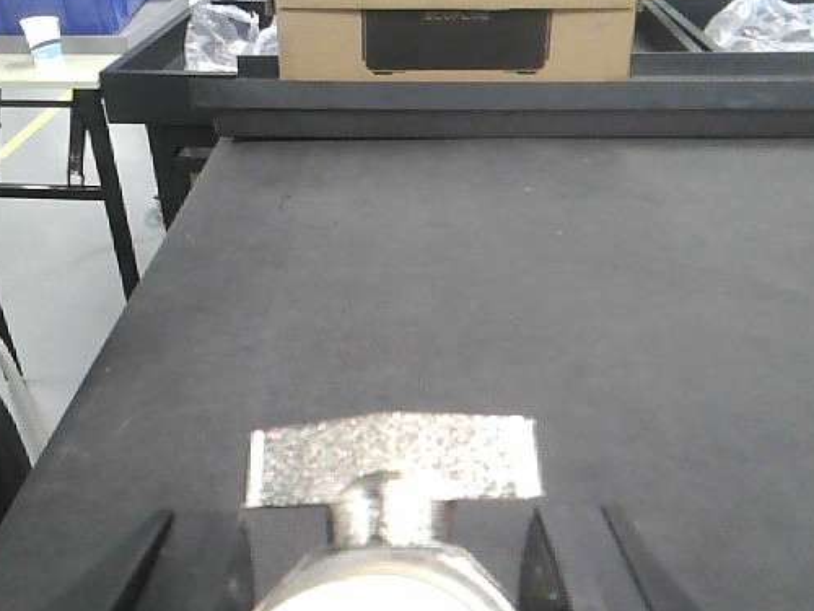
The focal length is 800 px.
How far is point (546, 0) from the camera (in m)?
0.988
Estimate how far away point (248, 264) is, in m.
0.796
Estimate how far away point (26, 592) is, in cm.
45.1
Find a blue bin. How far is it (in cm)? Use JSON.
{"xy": [93, 5], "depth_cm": 159.3}
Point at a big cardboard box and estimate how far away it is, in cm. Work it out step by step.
Position in the image: (350, 26)
Opposite edges: (280, 27), (632, 27)
Apparent size = 632 - 280 = 352 px
Actual size ≈ 43.5 cm
Distance = focal length * actual size / apparent size = 800 * 43.5 / 352 = 98.9 cm
